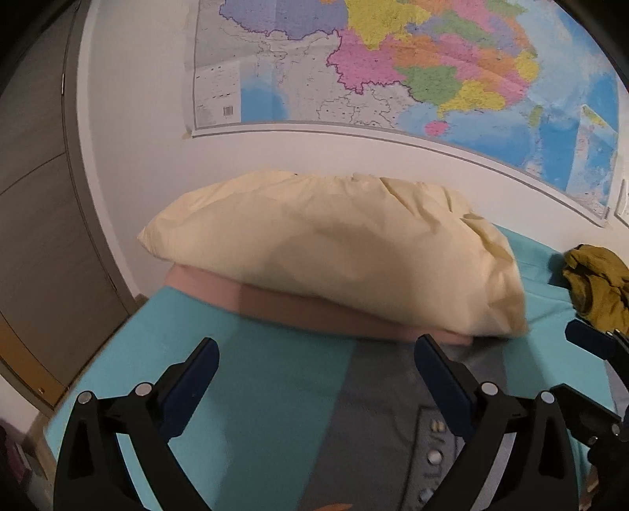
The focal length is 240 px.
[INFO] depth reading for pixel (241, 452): 12.5 cm
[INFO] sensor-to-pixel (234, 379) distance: 17.3 cm
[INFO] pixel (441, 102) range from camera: 25.9 cm
